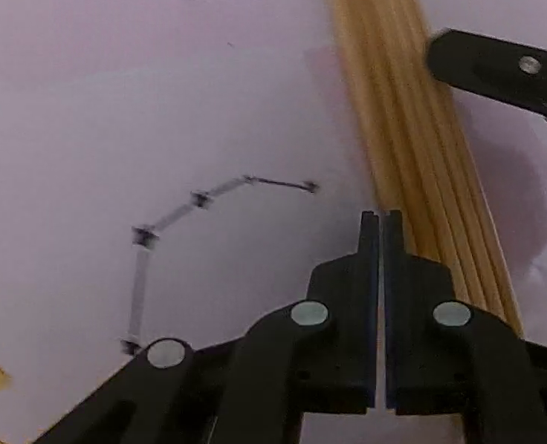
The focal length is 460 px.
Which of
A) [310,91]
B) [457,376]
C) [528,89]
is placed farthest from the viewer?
[310,91]

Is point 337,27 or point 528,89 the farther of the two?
point 337,27

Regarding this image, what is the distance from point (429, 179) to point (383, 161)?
0.016 m

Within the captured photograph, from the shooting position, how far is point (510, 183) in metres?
0.151

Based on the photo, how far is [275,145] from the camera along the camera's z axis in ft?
0.405

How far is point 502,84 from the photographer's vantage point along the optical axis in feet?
0.356

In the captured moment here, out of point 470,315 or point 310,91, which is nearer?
point 470,315

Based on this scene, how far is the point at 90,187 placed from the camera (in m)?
0.105

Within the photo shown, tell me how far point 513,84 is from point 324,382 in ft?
0.295

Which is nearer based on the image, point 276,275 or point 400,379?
point 400,379

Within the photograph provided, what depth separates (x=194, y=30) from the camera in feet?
0.398

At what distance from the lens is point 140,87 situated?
0.113 meters

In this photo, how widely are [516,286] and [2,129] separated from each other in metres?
0.163

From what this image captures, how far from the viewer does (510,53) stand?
0.105 meters

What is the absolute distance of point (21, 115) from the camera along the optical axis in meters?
0.101

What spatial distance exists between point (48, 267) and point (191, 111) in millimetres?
55

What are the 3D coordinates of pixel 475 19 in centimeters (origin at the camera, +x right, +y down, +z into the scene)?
(8.5, -8.5, 16.6)

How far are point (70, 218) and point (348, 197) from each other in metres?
0.075

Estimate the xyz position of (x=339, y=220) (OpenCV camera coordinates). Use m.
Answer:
(0.018, -0.001, 0.126)

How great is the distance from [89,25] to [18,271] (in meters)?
0.066

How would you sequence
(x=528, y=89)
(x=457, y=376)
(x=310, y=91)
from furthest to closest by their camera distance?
(x=310, y=91)
(x=528, y=89)
(x=457, y=376)

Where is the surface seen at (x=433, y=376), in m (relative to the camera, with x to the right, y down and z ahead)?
(0.024, 0.027, 0.070)

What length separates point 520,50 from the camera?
0.335ft
